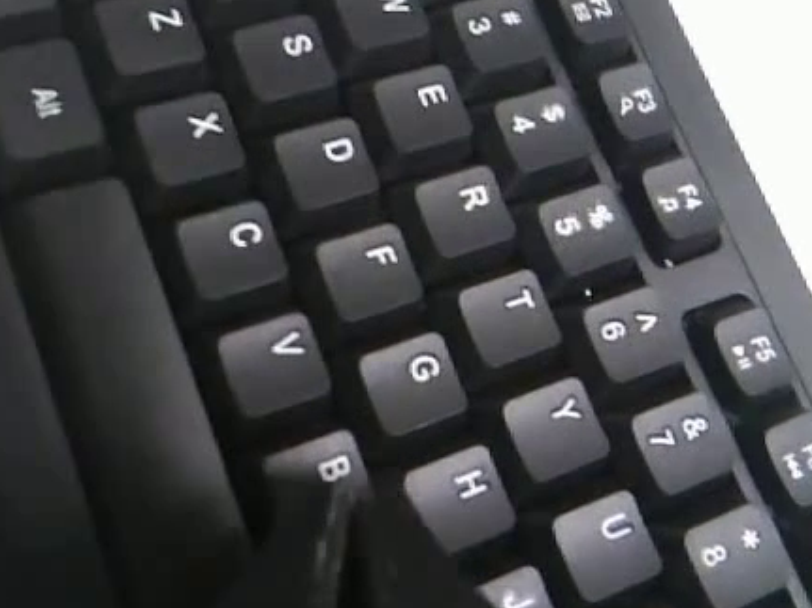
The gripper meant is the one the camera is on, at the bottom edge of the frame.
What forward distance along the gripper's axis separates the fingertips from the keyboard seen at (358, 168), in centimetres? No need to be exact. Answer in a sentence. Ignoring sideways offset, the keyboard seen at (358, 168) is ahead of the fingertips along the approach axis by 5 centimetres.
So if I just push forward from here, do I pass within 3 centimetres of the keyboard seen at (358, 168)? no
